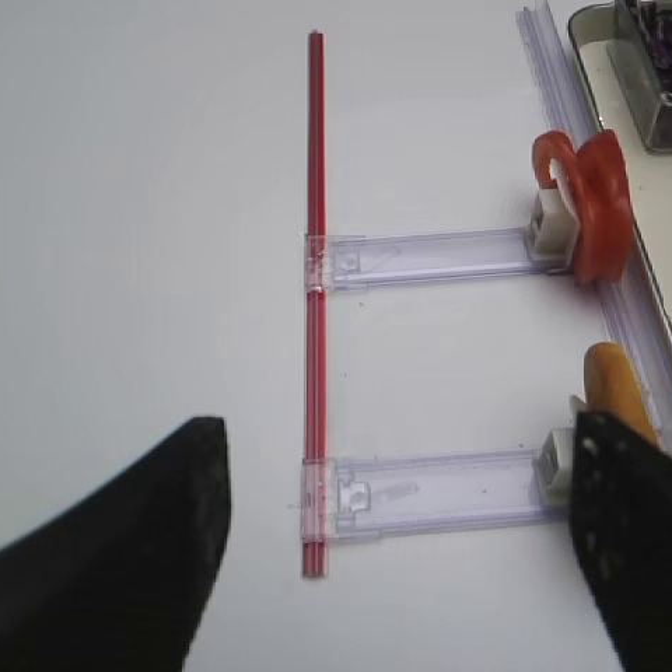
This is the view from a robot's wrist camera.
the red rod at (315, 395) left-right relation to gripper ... left
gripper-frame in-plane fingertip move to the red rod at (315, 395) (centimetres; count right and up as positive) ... [-4.1, -10.7]
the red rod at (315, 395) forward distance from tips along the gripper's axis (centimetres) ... 21.6
